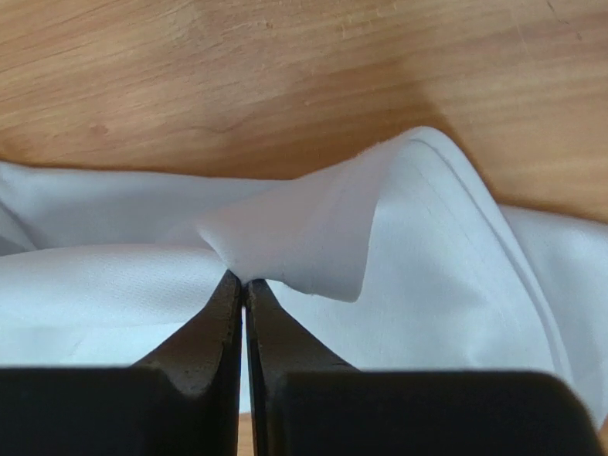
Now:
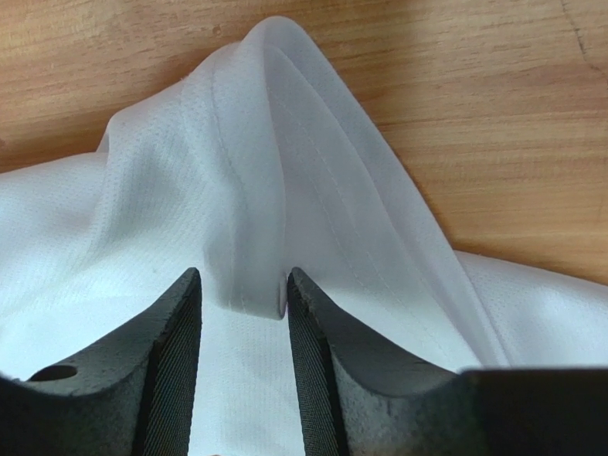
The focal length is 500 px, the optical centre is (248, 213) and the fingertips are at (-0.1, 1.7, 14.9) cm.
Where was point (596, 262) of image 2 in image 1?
[598, 191]
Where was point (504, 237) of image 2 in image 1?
[515, 173]
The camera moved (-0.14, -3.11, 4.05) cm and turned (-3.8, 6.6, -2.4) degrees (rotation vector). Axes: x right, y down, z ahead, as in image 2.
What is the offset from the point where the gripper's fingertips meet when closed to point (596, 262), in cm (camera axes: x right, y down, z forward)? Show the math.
Match in image 1: (598, 191)
Lens distortion: small
Corrected for the turn = (598, 191) rotated by (3.8, -6.6, 2.4) degrees = (521, 173)
Shift in y = 173 - 262 = -89 px
Pixels from centre = 173 - 213 = -40 px
Depth = (focal length * move down - pixels from centre * move ahead) / shift = (500 * (-3.11) - (-40) * 4.05) / (-89) = (-1555 - (-162)) / (-89) = -1393 / (-89) = 15.7 cm
Right of the camera ≈ 11.1 cm
Down from the camera ≈ 1.6 cm
Offset = (right, down, depth) - fingertips = (11.1, 1.6, 15.7) - (-0.1, 1.7, 14.9) = (11.2, -0.1, 0.8) cm
Between the fingers? no
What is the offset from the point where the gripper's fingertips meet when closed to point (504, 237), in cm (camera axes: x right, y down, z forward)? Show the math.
Match in image 1: (515, 173)
Lens distortion: small
Corrected for the turn = (515, 173) rotated by (3.8, -6.6, 2.4) degrees = (448, 152)
Shift in y = 152 - 237 = -85 px
Pixels from centre = 152 - 213 = -61 px
Depth = (focal length * move down - pixels from centre * move ahead) / shift = (500 * (-3.11) - (-61) * 4.05) / (-85) = (-1555 - (-247.05)) / (-85) = -1307.95 / (-85) = 15.4 cm
Right of the camera = (x - centre x) * depth / focal length = (504 - 248) * 15.4 / 500 = 7.9 cm
Down from the camera = (y - centre y) * depth / focal length = (237 - 213) * 15.4 / 500 = 0.7 cm
Offset = (right, down, depth) - fingertips = (7.9, 0.7, 15.4) - (-0.1, 1.7, 14.9) = (8.0, -1.0, 0.5) cm
Between the fingers? no
